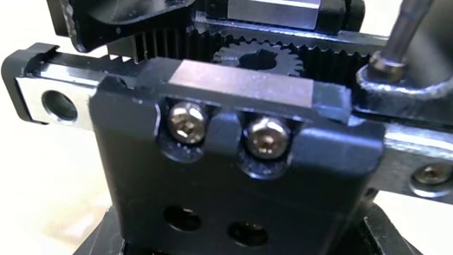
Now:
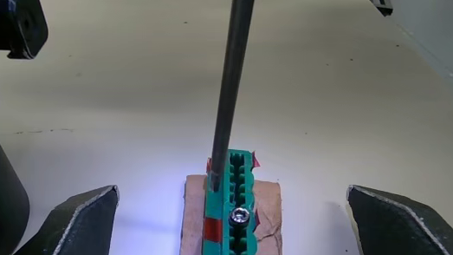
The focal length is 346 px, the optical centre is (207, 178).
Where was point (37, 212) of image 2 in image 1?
hidden
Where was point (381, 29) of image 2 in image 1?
out of view
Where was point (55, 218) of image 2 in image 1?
on the gripper
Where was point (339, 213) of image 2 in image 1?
out of view
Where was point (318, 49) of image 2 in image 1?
out of view
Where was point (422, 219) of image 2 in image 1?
on the gripper
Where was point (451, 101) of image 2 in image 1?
out of view
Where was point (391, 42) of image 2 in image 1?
out of view
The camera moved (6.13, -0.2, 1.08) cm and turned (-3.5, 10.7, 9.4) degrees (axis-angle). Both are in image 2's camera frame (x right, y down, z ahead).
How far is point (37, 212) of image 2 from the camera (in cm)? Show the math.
Match in image 1: hidden, so can't triangulate
Depth by eye ≈ 10.4 cm
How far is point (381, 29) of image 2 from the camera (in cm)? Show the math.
Match in image 1: out of view, so can't triangulate
Depth by eye ≈ 19.8 cm
